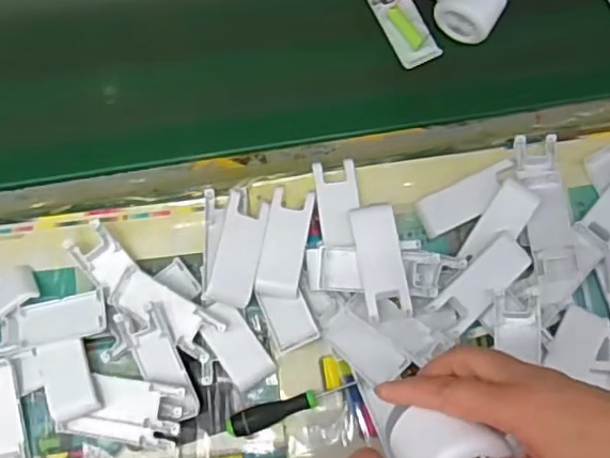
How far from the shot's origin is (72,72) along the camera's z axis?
754 mm

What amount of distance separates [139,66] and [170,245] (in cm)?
29.4

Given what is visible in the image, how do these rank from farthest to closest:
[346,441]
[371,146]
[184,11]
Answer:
1. [184,11]
2. [371,146]
3. [346,441]

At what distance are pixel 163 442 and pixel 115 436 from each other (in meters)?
0.045

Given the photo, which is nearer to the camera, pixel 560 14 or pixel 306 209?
pixel 306 209

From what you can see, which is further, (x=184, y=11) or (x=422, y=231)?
(x=184, y=11)

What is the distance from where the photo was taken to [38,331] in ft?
1.833

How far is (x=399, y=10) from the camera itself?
637mm

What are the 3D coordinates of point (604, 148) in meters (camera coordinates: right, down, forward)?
(0.282, -0.075, 0.578)

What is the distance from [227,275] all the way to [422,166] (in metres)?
0.210

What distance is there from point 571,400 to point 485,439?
4.8 centimetres

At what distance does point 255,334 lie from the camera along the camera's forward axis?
1.850ft

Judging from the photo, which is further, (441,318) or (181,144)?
(181,144)

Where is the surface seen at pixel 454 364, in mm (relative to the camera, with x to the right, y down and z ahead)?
(84, 76, 342)

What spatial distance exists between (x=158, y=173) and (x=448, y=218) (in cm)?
27.5

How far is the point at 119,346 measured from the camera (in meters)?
0.559

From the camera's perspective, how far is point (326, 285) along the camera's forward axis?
0.552 m

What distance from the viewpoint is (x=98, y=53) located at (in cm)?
76.3

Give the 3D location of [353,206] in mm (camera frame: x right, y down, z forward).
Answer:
(45, -20, 571)

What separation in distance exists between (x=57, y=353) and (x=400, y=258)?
12.11 inches

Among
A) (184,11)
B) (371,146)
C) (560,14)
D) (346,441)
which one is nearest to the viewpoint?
(346,441)

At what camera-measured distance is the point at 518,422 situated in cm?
29.9

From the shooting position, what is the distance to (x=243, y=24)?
79.6 cm
